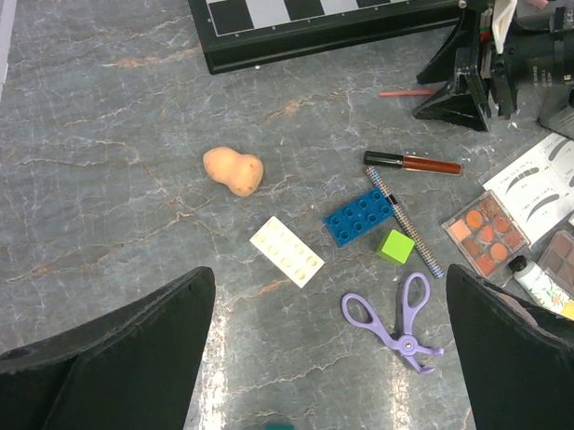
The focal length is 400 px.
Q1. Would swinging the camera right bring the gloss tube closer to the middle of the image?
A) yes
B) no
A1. A

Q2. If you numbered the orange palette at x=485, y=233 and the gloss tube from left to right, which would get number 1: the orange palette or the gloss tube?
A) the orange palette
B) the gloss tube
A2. B

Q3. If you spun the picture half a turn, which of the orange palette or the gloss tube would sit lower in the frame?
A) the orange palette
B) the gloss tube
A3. B

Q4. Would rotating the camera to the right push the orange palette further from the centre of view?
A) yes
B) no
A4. B

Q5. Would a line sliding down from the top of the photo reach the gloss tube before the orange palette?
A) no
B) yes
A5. B

